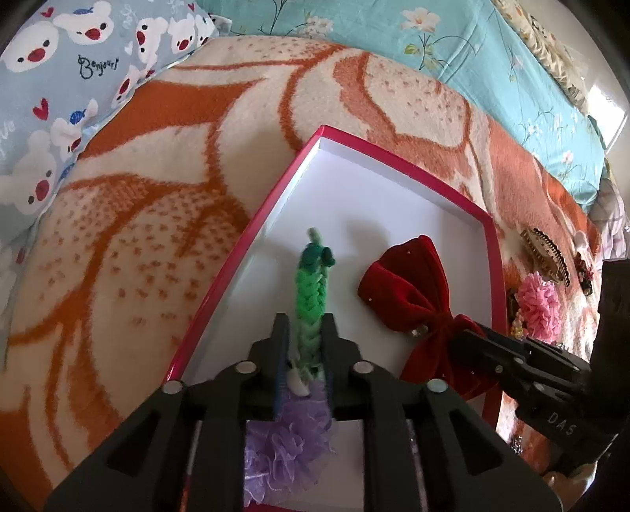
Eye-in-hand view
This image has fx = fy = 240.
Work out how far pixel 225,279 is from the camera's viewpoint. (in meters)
Looks like 0.122 meters.
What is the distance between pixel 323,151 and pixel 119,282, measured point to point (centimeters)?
Straight line: 20.7 centimeters.
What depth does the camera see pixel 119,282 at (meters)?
Looks like 0.126 meters.
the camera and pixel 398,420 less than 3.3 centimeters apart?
No.
